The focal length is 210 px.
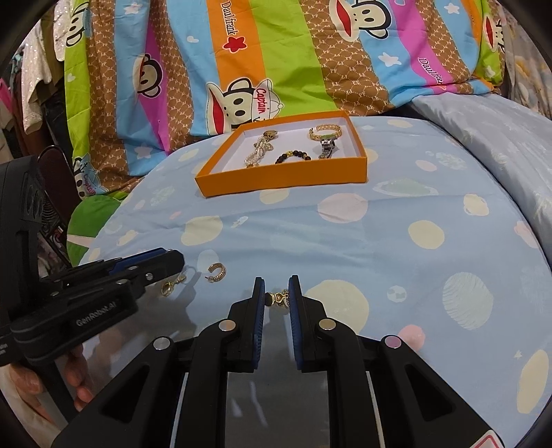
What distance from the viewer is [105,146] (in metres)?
0.491

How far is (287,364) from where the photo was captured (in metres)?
0.114

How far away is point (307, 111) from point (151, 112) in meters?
0.524

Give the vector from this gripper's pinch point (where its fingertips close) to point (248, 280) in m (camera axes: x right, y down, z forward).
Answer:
(-0.024, 0.002, 0.037)

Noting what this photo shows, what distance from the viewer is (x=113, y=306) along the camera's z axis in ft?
0.246

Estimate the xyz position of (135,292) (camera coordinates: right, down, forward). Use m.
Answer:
(-0.081, 0.034, 0.099)

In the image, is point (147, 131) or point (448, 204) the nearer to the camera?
point (448, 204)

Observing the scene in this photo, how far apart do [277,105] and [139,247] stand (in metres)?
0.471

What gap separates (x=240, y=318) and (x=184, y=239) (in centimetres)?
16.9

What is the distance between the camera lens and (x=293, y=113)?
481 millimetres

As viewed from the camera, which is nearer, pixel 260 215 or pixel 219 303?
pixel 219 303

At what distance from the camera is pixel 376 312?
4.80 inches

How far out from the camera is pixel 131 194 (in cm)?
38.1

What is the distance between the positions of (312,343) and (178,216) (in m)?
0.247

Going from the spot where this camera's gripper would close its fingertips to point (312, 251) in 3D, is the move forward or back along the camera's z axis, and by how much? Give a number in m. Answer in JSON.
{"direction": "forward", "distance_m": 0.042}

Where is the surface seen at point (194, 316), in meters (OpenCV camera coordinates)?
(-0.066, 0.067, 0.153)

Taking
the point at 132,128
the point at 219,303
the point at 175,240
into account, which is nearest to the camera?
the point at 219,303

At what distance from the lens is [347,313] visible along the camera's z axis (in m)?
0.127

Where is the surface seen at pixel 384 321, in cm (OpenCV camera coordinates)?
(6.9, 5.7, 11.6)

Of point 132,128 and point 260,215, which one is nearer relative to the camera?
point 260,215

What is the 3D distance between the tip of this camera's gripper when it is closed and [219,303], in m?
0.058

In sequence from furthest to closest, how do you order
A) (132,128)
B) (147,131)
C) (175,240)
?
1. (147,131)
2. (132,128)
3. (175,240)

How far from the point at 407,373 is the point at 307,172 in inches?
8.07

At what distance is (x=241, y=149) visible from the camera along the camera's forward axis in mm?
358

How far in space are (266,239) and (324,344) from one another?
0.131 metres

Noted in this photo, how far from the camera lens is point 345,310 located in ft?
0.425

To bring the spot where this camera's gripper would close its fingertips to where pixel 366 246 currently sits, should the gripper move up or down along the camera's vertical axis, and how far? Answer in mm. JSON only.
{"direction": "up", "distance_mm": 25}
